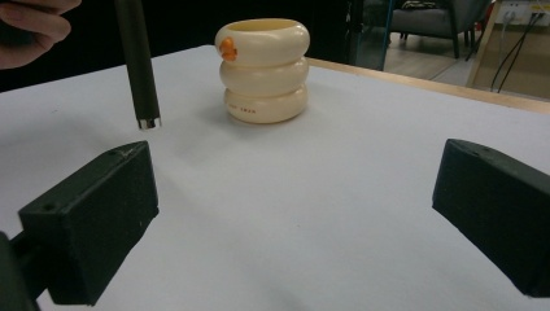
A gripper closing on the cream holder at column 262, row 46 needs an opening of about 98 millimetres.
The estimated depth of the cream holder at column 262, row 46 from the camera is 274 millimetres.
